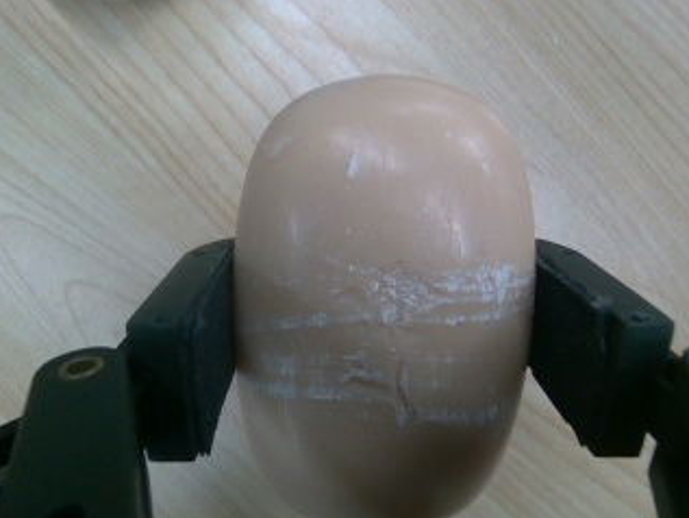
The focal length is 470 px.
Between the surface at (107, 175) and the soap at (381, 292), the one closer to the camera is the soap at (381, 292).
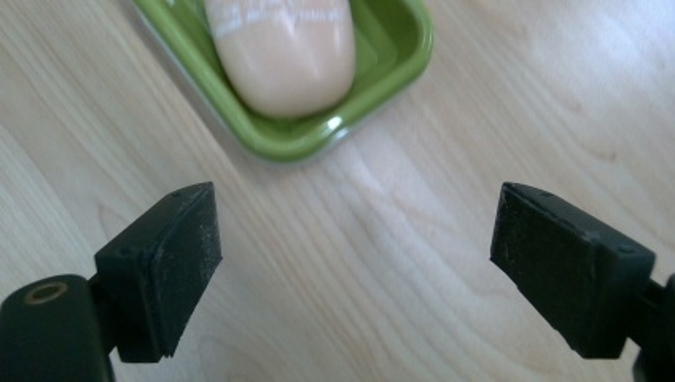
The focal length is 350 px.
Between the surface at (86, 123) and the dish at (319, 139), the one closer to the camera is the dish at (319, 139).
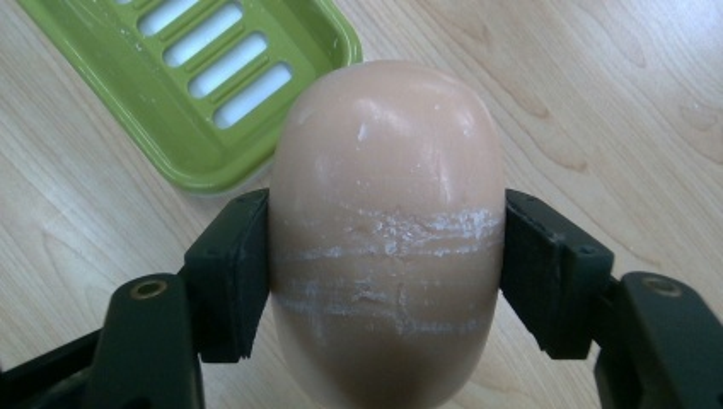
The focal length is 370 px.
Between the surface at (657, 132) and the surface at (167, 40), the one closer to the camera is the surface at (167, 40).
